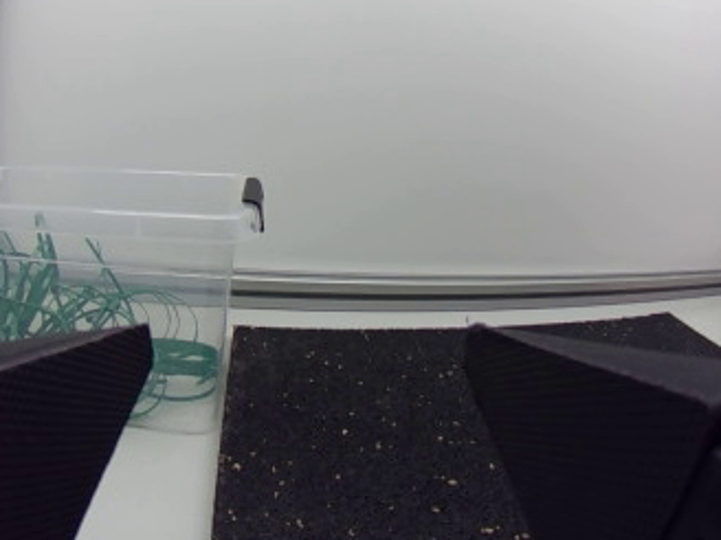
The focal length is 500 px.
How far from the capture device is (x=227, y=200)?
0.449 m

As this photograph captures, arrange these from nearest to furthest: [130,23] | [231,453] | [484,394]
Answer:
[484,394] < [231,453] < [130,23]

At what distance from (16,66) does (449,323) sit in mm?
647

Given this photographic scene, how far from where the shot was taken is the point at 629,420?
0.056 m

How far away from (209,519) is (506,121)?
0.585 metres

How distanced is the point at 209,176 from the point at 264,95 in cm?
17.7

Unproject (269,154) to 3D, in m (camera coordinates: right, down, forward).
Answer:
(-0.112, -0.141, 0.593)

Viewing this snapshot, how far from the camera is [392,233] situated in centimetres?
65.8

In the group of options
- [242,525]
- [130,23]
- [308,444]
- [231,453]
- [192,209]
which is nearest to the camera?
[242,525]

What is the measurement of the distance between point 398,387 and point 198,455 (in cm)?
18.5

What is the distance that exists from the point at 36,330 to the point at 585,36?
75.2 centimetres

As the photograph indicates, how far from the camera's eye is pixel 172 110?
55.2 cm

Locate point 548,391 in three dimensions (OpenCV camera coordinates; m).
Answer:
(0.031, 0.021, 0.077)

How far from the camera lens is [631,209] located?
2.379ft

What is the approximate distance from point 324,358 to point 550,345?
0.403 meters

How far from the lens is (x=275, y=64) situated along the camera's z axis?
55.9 cm

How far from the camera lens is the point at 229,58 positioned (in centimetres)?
54.5

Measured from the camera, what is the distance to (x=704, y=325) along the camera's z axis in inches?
24.88

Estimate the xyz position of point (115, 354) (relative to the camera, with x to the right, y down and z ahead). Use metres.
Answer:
(-0.046, 0.017, 0.086)

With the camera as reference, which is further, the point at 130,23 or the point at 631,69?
the point at 631,69

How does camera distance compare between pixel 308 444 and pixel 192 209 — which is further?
pixel 192 209

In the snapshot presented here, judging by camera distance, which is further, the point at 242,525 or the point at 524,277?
the point at 524,277

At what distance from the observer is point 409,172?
635 millimetres
